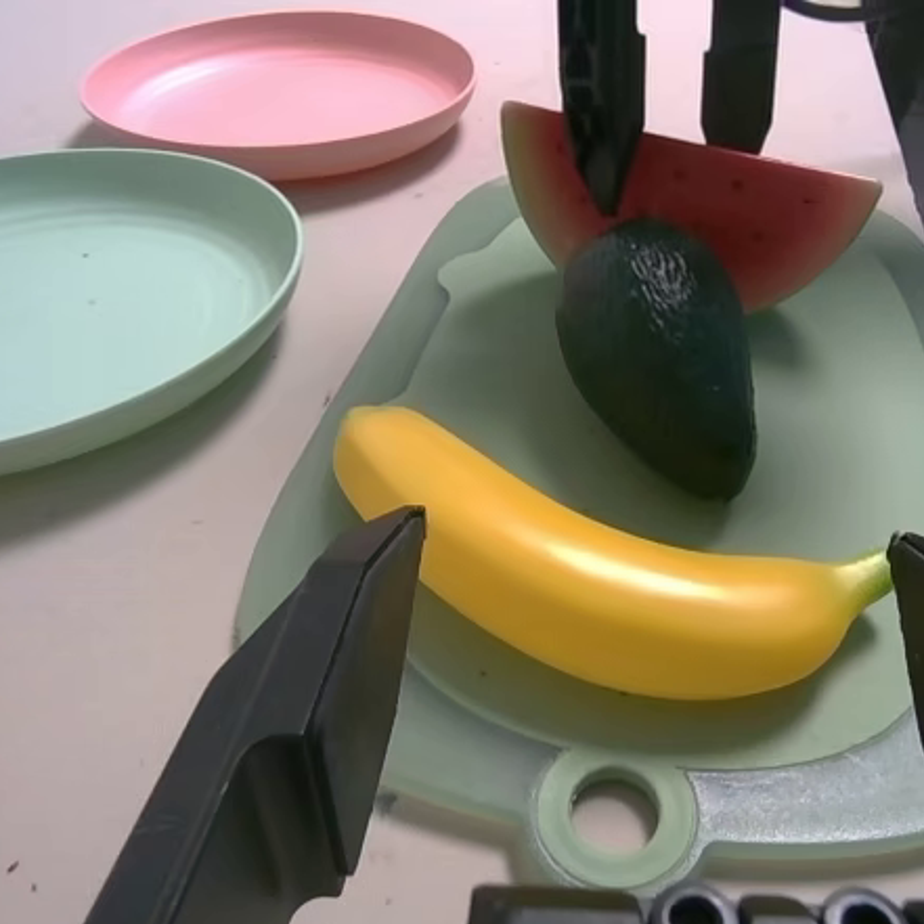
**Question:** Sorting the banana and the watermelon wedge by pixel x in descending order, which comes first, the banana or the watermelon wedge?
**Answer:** The watermelon wedge

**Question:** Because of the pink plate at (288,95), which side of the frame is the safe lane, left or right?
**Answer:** Right

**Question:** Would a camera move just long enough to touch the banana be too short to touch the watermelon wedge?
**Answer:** Yes

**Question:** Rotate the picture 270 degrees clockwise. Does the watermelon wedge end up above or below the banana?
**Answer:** Above

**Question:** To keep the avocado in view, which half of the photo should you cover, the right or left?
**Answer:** Left

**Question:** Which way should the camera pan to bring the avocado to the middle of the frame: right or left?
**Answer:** Right

